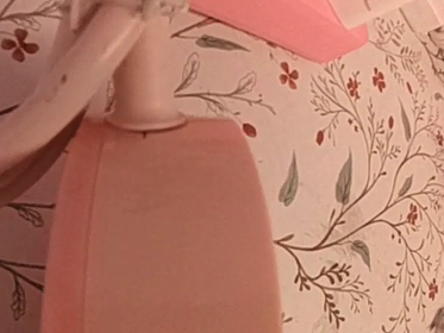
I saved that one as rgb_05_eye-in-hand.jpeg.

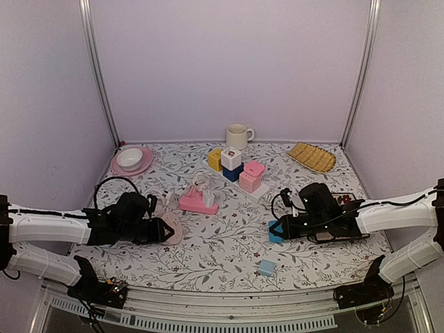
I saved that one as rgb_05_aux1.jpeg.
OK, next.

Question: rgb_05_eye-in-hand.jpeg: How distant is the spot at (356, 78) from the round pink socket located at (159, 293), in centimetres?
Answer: About 21.5 centimetres.

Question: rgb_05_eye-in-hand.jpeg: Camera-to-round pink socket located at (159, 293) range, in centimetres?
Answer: About 5.8 centimetres.

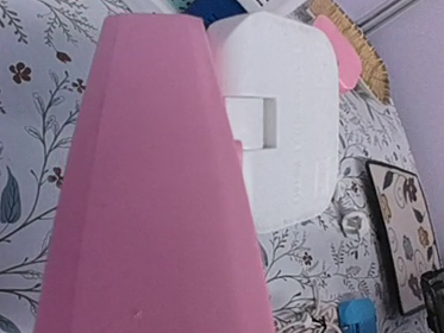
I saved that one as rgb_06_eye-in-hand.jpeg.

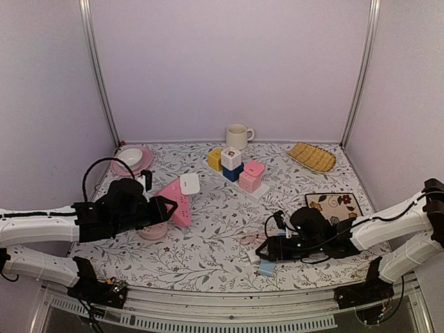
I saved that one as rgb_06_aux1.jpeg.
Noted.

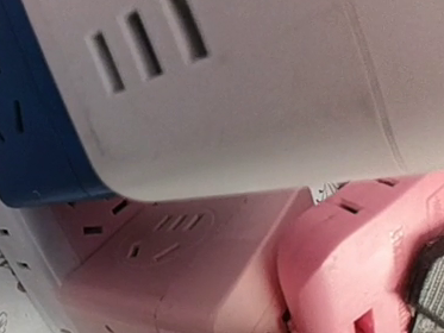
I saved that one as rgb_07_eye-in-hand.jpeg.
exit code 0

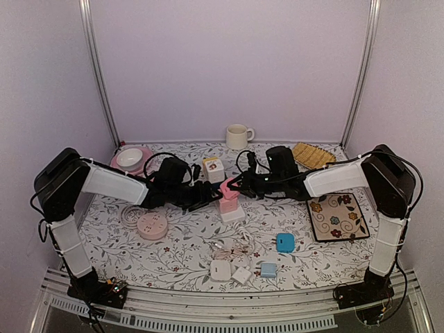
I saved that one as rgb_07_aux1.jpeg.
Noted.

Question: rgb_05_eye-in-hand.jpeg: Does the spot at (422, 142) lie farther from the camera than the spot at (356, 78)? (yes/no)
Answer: Yes.

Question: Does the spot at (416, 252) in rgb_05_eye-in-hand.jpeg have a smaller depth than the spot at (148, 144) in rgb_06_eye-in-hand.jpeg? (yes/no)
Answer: No.

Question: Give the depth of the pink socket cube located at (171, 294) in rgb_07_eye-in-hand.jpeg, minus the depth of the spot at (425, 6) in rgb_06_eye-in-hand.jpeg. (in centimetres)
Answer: -69.0 centimetres.

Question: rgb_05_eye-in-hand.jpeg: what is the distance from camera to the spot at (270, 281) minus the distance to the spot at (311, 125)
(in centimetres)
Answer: About -14.2 centimetres.

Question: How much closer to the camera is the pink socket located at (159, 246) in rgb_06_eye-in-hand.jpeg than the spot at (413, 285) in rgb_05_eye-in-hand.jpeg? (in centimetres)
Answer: 21.0 centimetres.

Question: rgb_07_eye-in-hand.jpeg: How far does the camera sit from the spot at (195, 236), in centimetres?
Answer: About 10.5 centimetres.

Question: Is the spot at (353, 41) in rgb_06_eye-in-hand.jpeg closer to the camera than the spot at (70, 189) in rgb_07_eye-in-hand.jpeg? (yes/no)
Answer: No.

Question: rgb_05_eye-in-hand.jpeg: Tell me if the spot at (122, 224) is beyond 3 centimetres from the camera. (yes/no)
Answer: Yes.

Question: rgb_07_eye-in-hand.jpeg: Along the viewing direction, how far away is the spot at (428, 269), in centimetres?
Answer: About 8.8 centimetres.

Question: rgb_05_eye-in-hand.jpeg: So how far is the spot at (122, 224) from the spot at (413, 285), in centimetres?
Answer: About 26.6 centimetres.

